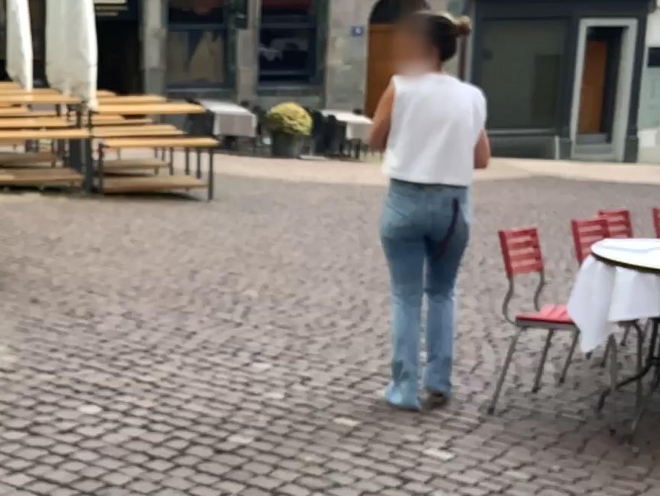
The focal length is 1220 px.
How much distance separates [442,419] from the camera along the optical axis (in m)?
4.94

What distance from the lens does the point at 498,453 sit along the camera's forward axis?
4575 mm

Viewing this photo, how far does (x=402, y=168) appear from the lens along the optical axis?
492 centimetres

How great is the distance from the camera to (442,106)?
15.9ft
